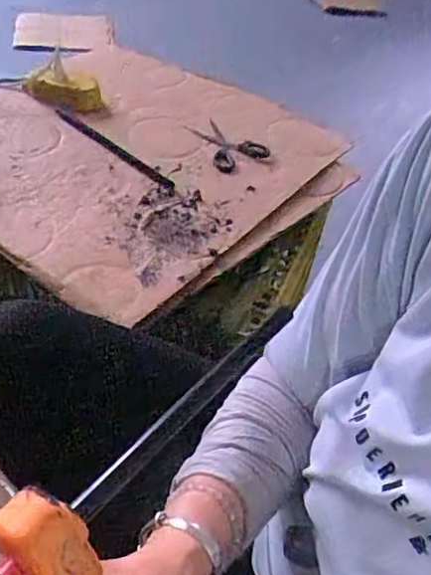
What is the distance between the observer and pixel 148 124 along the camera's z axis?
0.956 meters

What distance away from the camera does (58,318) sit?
0.598m

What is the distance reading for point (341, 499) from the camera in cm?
32.4

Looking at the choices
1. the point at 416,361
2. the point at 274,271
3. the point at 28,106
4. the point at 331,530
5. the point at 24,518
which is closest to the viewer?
the point at 24,518

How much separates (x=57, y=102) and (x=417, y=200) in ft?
2.422

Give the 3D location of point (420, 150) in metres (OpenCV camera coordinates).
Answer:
(0.104, -0.069, 0.299)

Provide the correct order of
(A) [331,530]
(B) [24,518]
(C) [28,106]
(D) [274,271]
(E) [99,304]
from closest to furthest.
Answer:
1. (B) [24,518]
2. (A) [331,530]
3. (E) [99,304]
4. (D) [274,271]
5. (C) [28,106]

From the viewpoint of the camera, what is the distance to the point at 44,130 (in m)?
0.867

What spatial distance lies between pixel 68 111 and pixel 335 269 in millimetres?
672

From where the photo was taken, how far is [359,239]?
33.7 centimetres

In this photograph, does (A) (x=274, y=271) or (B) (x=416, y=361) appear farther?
(A) (x=274, y=271)

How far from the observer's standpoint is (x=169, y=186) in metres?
0.809

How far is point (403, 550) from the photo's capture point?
289 millimetres

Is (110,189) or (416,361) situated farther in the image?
(110,189)

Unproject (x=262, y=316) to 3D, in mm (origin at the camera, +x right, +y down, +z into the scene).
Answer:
(58, 37, 709)

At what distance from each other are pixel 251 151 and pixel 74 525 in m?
0.745

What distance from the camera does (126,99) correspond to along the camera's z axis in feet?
3.140

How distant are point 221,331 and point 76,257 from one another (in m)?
0.197

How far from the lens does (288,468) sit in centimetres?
38.9

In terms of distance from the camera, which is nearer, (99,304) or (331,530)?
(331,530)

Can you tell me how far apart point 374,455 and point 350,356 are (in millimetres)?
74

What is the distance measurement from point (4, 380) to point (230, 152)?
0.494 m

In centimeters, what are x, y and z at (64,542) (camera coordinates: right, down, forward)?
(-6.0, 10.1, 21.8)
